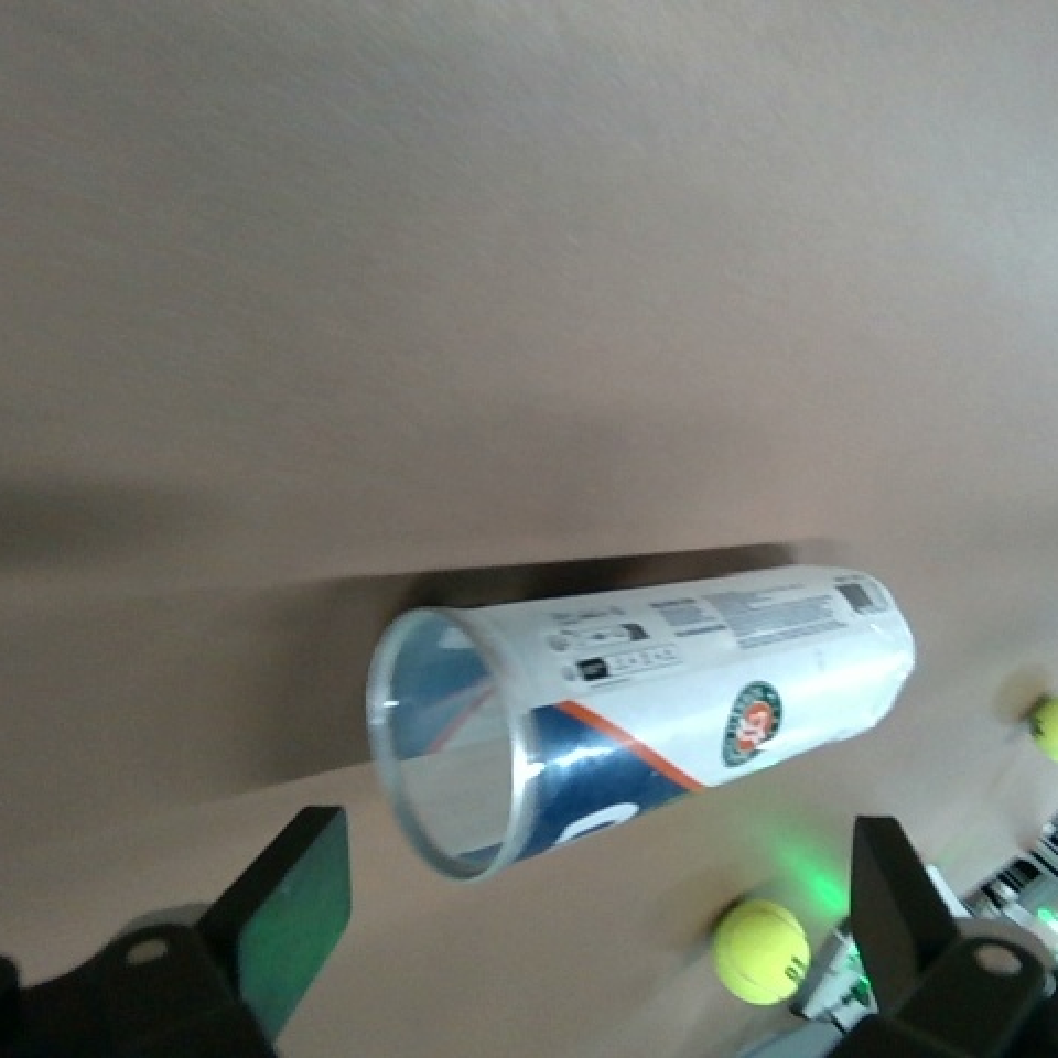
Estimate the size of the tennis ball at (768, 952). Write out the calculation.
True size ~ 6.8 cm
Edge pixels: (715, 952), (810, 952)
Apparent size = 810 - 715 = 95 px
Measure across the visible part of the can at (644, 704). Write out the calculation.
True size ~ 6.8 cm
Edge pixels: (602, 594), (680, 797)
Apparent size = sqrt((680 - 602)**2 + (797 - 594)**2) = 217 px
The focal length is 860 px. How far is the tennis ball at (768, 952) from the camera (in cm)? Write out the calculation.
Distance = focal length * true size / apparent size = 860 * 6.8 / 95 = 61.6 cm
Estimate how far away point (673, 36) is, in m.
0.209
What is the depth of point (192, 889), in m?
0.263
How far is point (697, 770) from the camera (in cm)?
26.9
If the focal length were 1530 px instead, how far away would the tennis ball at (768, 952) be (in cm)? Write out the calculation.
Distance = focal length * true size / apparent size = 1530 * 6.8 / 95 = 109.5 cm
